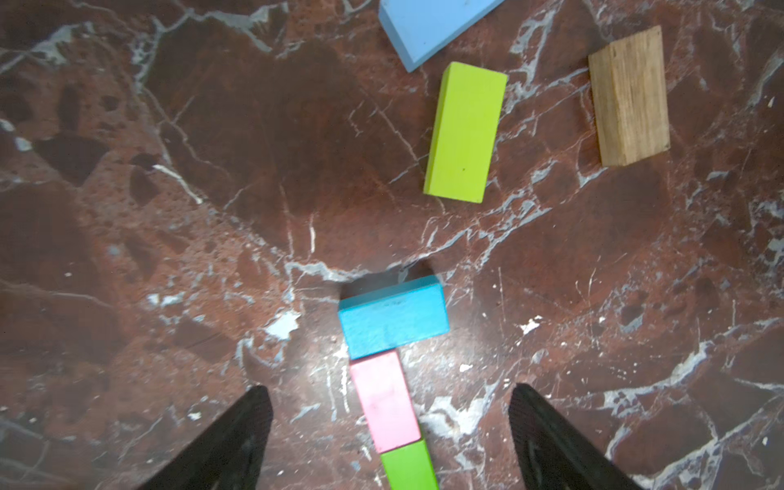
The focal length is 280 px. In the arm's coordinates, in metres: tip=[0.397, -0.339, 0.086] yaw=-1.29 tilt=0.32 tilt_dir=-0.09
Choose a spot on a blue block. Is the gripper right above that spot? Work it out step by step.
Blue block: pixel (398, 315)
Spot straight below the gripper: (377, 320)
Gap right in the image ≈ 0.012 m
Gap up in the image ≈ 0.002 m
Image right, in the arm's axes = (cos(yaw), sin(yaw)) = (cos(-1.29), sin(-1.29)) = (0.277, -0.961)
Image up, in the arm's axes = (-sin(yaw), cos(yaw)) = (0.961, 0.277)
Move = gap right × image right + gap up × image up = 0.012 × (0.277, -0.961) + 0.002 × (0.961, 0.277) = (0.005, -0.011) m
Goal = tip + move = (0.397, -0.339) + (0.005, -0.011) = (0.402, -0.350) m
Length of the move = √(0.005² + (-0.011)²) = 0.012 m
Lined up (within 0.02 m)? 0.012 < 0.02, so yes
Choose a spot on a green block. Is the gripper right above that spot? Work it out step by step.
Green block: pixel (472, 87)
Spot straight below the gripper: (377, 320)
Gap right in the image ≈ 0.048 m
Gap up in the image ≈ 0.114 m
Image right, in the arm's axes = (cos(yaw), sin(yaw)) = (cos(-1.29), sin(-1.29)) = (0.277, -0.961)
Image up, in the arm's axes = (-sin(yaw), cos(yaw)) = (0.961, 0.277)
Move = gap right × image right + gap up × image up = 0.048 × (0.277, -0.961) + 0.114 × (0.961, 0.277) = (0.123, -0.015) m
Goal = tip + move = (0.397, -0.339) + (0.123, -0.015) = (0.520, -0.354) m
Length of the move = √(0.123² + (-0.015)²) = 0.124 m
Lined up (within 0.02 m)? 0.124 ≥ 0.02, so no
